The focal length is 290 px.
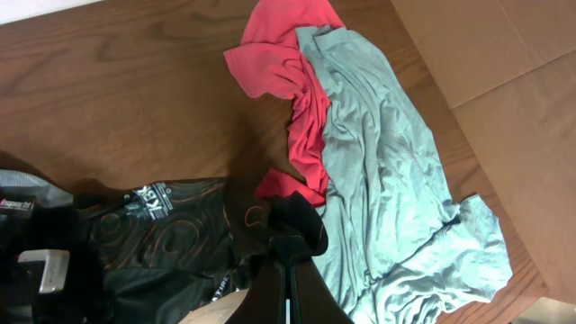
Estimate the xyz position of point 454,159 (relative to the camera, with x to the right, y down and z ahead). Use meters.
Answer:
(0.321, -0.002, 0.550)

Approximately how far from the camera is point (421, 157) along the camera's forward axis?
523 mm

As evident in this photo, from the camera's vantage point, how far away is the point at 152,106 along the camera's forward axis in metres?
0.466

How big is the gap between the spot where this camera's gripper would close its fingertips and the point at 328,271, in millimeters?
385

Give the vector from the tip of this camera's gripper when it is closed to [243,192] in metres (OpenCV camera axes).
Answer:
(-0.066, 0.015, 0.367)

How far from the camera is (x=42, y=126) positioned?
1.411ft

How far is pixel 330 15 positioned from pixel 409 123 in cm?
24.6

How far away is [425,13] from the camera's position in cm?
53.7

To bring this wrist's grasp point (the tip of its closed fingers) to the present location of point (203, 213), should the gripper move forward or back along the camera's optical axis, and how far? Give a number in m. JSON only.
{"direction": "forward", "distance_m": 0.351}

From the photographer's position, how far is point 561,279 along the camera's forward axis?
51.2cm

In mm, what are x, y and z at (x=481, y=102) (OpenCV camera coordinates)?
(346, -103, 510)

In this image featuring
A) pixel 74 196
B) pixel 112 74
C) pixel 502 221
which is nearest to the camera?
pixel 74 196

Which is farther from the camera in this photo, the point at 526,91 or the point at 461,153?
the point at 461,153

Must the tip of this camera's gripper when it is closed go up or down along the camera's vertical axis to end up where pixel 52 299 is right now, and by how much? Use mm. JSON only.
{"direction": "down", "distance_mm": 108}

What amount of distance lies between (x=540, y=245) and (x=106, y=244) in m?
0.718

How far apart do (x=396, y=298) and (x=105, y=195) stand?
1.519 ft

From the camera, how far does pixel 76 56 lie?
1.507ft

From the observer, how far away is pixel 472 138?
554 millimetres

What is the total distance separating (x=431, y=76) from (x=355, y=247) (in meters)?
0.370

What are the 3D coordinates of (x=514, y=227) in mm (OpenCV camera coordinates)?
(435, 127, 549)

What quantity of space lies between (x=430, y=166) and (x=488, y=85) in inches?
6.43

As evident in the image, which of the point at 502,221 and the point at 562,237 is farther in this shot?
the point at 502,221

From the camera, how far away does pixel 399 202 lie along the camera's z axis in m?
0.481

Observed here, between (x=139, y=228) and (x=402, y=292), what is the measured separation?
0.436 meters

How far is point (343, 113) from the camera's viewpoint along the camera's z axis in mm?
496

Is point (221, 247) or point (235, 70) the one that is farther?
point (235, 70)

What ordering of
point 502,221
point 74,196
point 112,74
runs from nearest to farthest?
point 74,196 → point 112,74 → point 502,221
